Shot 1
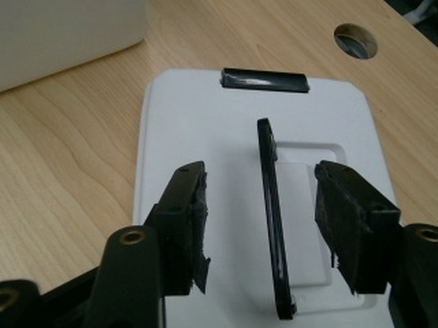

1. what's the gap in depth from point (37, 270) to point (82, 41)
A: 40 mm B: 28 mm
A: 40 mm
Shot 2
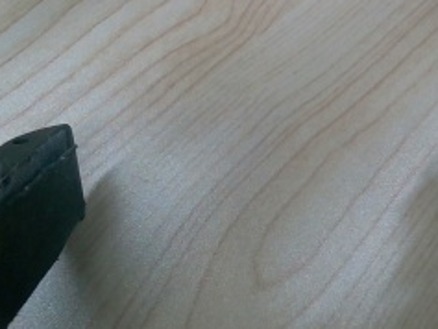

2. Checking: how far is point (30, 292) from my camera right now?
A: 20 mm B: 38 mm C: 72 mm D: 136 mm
C: 72 mm
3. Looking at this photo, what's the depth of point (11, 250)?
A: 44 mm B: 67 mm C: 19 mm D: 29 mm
B: 67 mm
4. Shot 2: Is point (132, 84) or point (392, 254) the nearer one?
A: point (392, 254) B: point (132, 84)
A: point (392, 254)
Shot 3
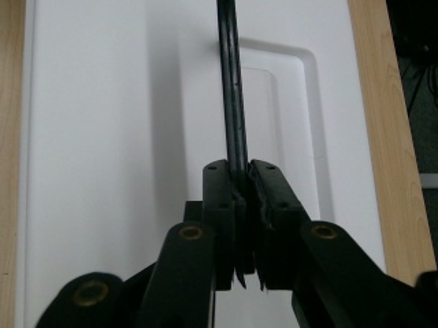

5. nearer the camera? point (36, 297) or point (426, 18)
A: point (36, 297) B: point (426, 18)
A: point (36, 297)
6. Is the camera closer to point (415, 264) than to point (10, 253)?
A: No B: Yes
A: No
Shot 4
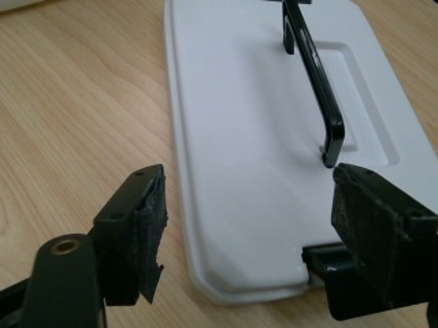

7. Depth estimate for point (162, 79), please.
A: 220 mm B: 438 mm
A: 220 mm
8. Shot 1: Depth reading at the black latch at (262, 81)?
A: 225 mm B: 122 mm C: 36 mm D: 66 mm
A: 225 mm
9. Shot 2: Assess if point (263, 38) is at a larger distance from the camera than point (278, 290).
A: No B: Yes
B: Yes
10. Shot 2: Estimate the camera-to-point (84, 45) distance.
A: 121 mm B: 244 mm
A: 121 mm
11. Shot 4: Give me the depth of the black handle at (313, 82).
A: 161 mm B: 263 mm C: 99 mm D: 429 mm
A: 161 mm
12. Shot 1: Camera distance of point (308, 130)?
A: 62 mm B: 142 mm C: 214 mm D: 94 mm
C: 214 mm
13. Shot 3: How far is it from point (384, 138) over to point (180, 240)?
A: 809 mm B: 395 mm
B: 395 mm
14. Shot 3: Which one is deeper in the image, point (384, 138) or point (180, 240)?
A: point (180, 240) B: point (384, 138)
B: point (384, 138)
